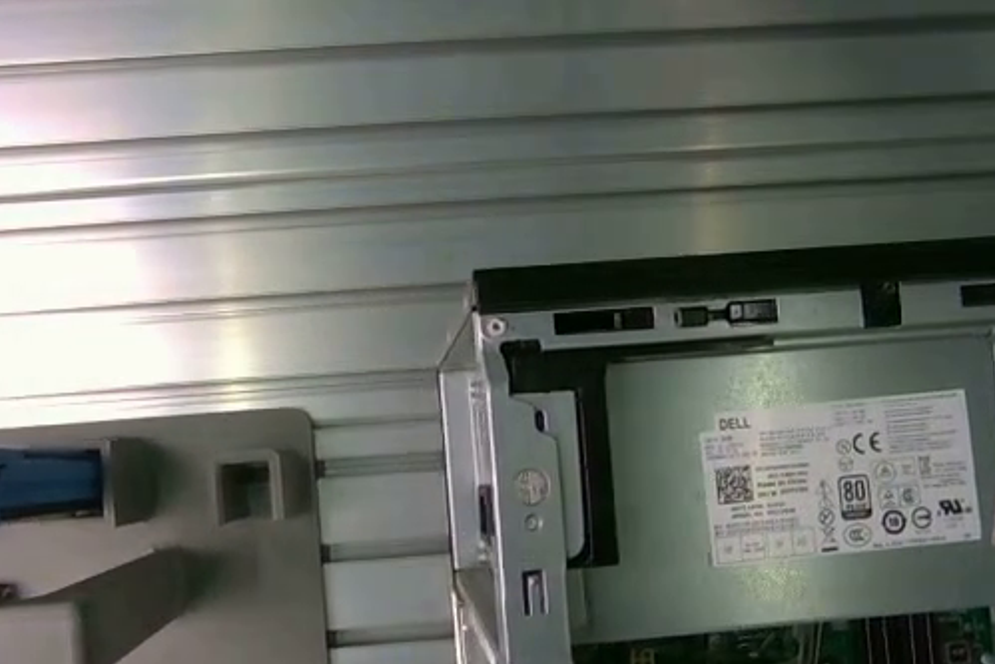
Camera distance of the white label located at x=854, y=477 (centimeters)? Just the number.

21.8

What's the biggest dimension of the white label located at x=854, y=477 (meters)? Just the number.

0.077

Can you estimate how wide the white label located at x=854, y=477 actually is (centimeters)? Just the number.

4.2

